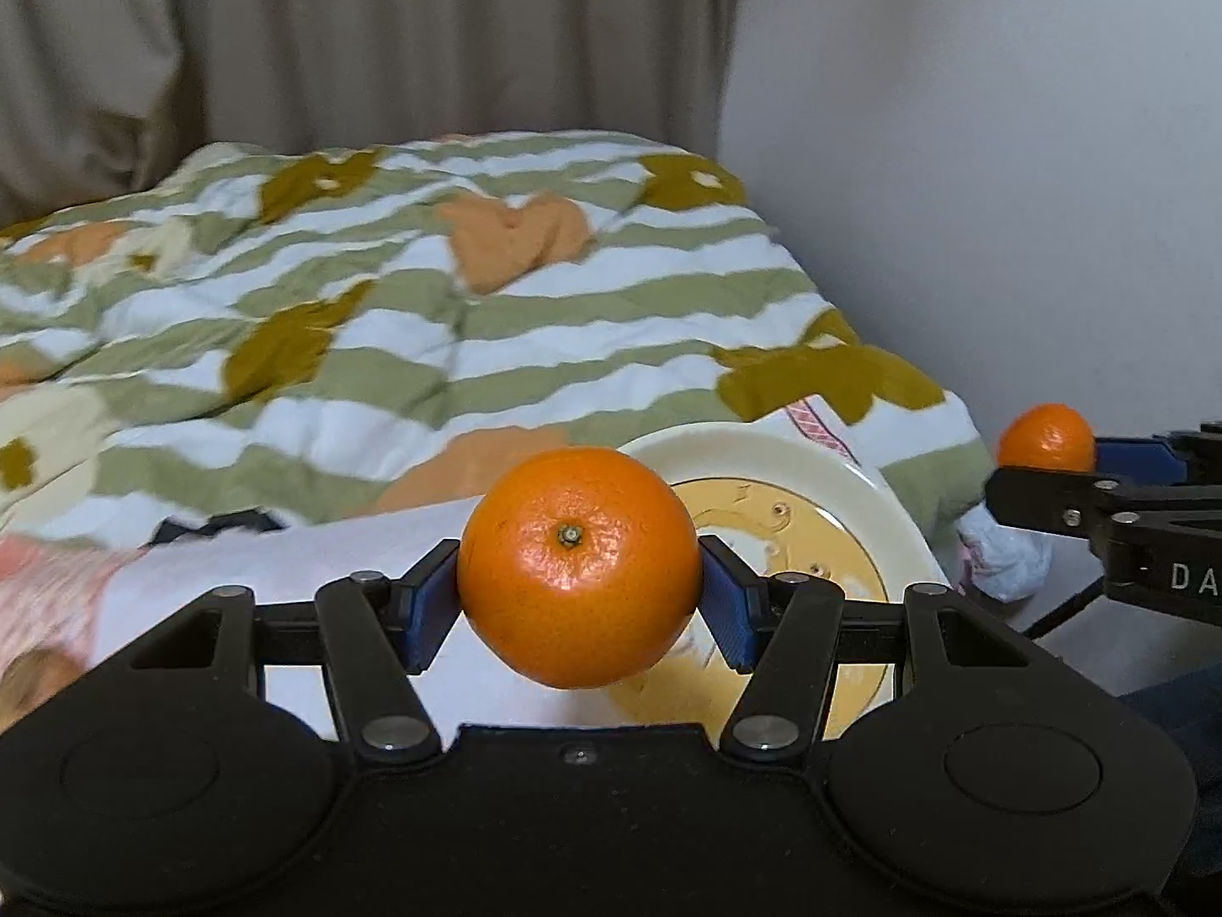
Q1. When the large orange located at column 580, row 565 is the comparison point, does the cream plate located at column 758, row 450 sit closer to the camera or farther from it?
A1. farther

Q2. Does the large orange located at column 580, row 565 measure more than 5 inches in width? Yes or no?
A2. no

